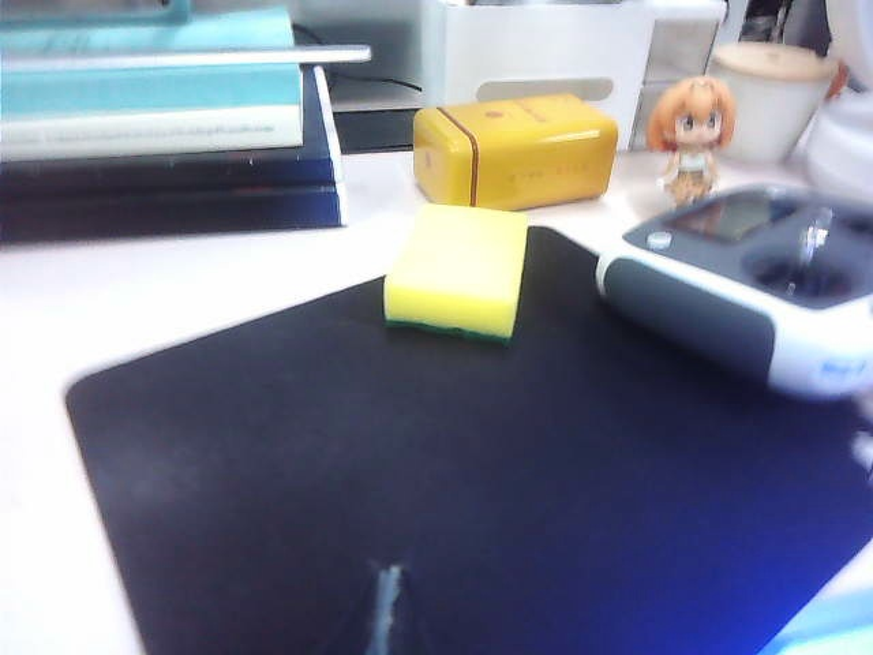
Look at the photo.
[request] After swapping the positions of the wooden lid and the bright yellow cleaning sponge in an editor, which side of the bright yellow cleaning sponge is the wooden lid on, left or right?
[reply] Left.
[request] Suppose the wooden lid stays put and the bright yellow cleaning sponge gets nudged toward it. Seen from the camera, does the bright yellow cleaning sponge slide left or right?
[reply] Right.
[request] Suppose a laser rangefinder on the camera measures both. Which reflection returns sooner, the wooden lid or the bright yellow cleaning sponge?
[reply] The bright yellow cleaning sponge.
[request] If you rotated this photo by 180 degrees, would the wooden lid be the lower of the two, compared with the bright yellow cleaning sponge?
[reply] Yes.
